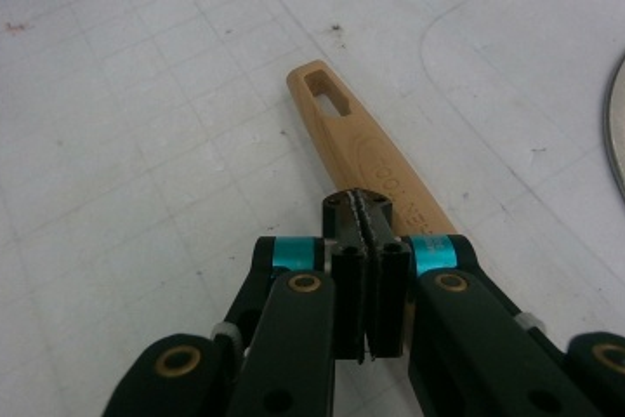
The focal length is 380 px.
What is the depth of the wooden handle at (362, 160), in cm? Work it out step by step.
Real span ~ 2.0 cm
Opposite edges: (336, 182), (388, 140)
Apparent span = sqrt((388 - 336)**2 + (182 - 140)**2) = 67 px
Distance = focal length * real span / apparent span = 380 * 2.0 / 67 = 11.3 cm
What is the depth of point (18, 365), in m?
0.108
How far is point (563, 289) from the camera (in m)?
0.108
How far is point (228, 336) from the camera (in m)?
0.063
